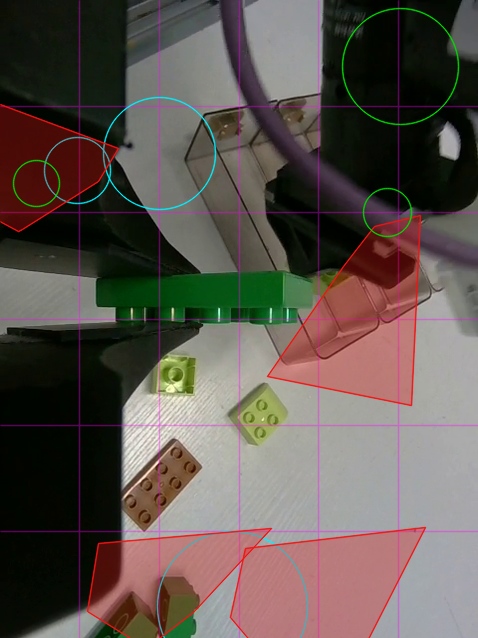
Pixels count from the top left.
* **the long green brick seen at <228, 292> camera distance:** 11 centimetres
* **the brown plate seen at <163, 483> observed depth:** 30 centimetres
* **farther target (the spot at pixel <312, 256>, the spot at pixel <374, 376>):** The spot at pixel <374, 376>
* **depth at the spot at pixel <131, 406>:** 31 centimetres
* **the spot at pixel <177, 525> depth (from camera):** 31 centimetres
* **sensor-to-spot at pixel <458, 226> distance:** 18 centimetres
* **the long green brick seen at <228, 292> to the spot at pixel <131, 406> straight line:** 23 centimetres
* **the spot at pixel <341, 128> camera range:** 19 centimetres
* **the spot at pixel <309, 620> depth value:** 33 centimetres
